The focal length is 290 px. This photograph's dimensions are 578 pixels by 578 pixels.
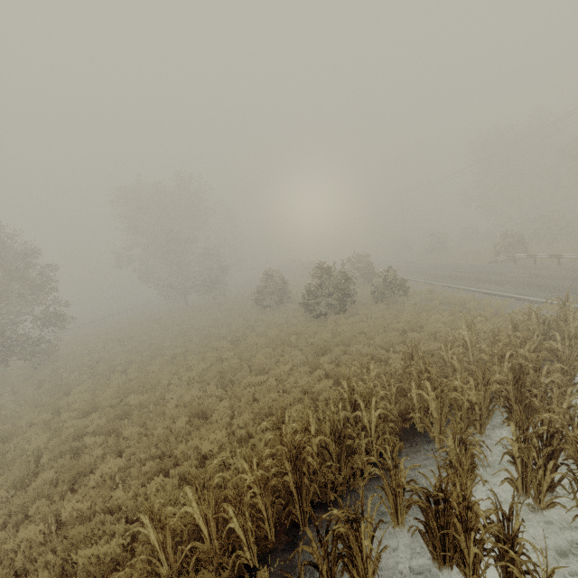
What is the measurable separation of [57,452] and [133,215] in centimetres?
3253

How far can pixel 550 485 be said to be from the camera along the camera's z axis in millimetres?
4773

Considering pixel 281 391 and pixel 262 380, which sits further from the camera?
pixel 262 380

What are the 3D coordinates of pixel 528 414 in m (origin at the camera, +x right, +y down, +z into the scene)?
(5.53, 2.90, 6.66)

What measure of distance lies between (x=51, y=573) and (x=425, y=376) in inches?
332

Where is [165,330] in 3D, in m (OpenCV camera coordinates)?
(-11.39, 3.88, 26.70)

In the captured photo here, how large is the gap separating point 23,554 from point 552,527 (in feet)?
33.1

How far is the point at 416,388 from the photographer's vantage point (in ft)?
23.4

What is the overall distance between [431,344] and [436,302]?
21.0 feet

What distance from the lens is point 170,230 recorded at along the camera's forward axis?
32.7 metres

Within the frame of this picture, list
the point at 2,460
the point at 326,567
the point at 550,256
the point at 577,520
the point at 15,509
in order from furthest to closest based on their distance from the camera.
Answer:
1. the point at 550,256
2. the point at 2,460
3. the point at 15,509
4. the point at 577,520
5. the point at 326,567

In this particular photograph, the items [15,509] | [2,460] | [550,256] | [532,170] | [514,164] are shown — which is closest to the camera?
[15,509]

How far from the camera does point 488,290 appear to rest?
17797 millimetres

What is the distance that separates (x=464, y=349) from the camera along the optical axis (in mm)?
9680

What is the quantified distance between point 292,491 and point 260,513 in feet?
2.23

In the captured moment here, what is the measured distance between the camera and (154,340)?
2359cm

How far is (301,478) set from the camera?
5348 millimetres

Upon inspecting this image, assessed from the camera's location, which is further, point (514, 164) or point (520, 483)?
point (514, 164)

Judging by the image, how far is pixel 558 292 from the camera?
14.5 meters

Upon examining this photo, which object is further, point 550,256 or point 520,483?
point 550,256
